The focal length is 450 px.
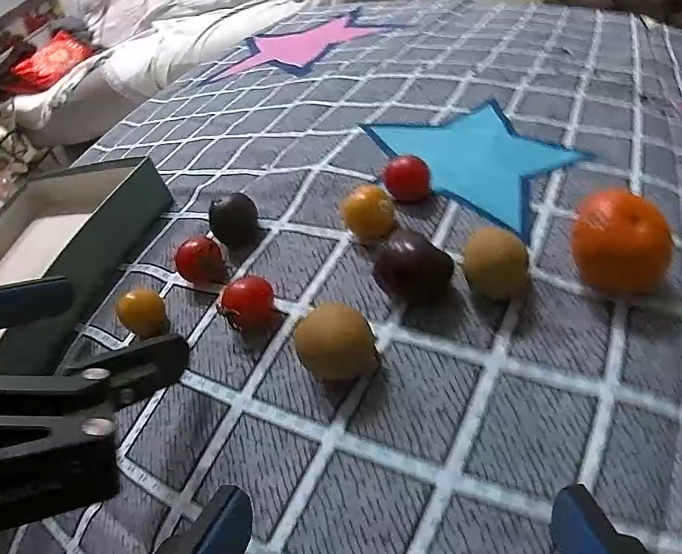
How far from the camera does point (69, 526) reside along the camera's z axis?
13.6cm

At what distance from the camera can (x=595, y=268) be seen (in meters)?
0.14

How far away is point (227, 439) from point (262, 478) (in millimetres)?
21

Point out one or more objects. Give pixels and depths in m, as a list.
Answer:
- tan fruit (334,343): 0.137 m

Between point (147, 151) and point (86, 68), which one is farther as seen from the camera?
point (86, 68)

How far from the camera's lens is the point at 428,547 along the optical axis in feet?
0.34

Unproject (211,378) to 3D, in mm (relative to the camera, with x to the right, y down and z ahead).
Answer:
(-50, 37, 165)

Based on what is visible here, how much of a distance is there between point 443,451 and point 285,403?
57 mm

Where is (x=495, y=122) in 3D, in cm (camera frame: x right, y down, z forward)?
(8.6, -9.5, 24.4)

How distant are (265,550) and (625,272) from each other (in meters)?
0.15

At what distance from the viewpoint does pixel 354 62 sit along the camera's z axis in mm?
366

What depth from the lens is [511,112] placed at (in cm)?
25.0

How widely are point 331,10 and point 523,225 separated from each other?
52.7 centimetres

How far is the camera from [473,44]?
351 millimetres

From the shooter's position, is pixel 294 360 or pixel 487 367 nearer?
pixel 487 367

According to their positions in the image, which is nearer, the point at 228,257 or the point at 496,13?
the point at 228,257

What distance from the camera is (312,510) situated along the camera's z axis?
4.73 inches

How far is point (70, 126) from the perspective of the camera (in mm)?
1891
